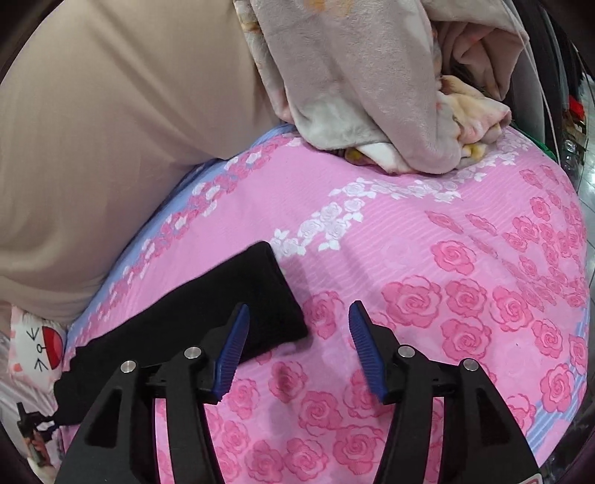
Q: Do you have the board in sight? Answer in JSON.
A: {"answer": false}
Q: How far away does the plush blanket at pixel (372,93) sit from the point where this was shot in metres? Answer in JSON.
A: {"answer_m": 0.218}
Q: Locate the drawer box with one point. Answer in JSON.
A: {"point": null}
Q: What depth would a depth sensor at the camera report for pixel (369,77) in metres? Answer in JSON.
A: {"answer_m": 0.201}
